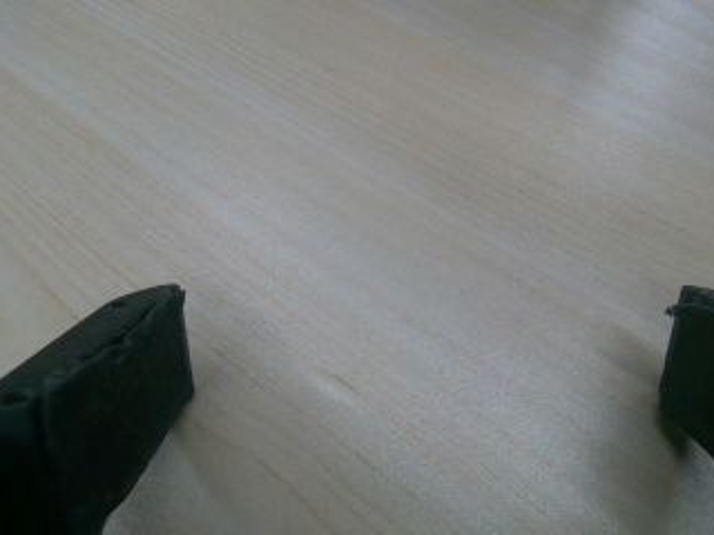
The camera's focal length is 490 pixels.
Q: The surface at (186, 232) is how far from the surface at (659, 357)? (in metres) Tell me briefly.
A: A string stretched from the surface at (659, 357) to the surface at (186, 232) would measure 0.108 m.
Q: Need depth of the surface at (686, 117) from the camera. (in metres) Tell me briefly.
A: The depth of the surface at (686, 117) is 0.126 m.
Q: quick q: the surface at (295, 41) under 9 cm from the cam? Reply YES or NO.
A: NO
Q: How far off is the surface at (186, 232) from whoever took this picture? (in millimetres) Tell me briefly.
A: From the lens, the surface at (186, 232) is about 116 mm away.
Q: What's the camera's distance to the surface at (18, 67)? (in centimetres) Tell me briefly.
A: The surface at (18, 67) appears at a camera distance of 14.3 cm.
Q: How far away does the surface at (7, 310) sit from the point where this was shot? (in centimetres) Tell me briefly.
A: The surface at (7, 310) sits 10.8 cm from the camera.
